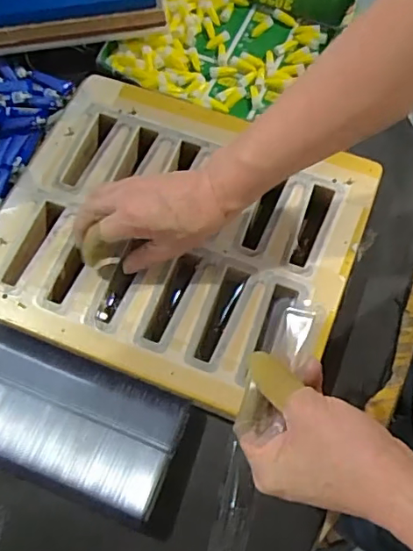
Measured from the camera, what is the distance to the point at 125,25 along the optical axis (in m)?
0.615

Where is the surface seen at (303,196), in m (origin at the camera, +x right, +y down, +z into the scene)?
(0.098, -0.080, 0.538)

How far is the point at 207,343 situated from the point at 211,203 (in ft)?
0.423

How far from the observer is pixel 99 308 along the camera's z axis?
1.626 ft

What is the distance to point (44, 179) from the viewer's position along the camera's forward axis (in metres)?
0.554

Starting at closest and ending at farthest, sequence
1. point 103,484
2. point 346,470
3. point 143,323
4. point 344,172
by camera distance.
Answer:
point 346,470 → point 103,484 → point 143,323 → point 344,172

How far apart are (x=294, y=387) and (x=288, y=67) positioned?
0.430 metres

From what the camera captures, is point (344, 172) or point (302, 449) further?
point (344, 172)

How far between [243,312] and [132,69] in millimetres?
325

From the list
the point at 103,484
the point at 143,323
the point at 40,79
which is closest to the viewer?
the point at 103,484

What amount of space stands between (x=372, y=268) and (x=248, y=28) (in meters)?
0.354

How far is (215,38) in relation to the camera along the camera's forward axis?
66.0cm

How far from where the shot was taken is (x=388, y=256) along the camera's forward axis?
1.813 feet

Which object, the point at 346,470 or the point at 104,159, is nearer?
the point at 346,470

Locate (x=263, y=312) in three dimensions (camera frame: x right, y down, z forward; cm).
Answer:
(5.2, 3.4, 49.2)

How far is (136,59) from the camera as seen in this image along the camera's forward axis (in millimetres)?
629

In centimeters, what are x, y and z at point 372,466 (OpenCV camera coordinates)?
(9.4, 10.8, 30.5)

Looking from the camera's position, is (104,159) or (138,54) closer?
(104,159)

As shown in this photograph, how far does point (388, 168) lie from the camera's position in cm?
57.6

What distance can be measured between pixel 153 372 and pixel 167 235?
121 mm

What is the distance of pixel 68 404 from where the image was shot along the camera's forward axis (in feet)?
1.577

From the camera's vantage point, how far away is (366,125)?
39.8 centimetres

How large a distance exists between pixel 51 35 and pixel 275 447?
52.3 cm
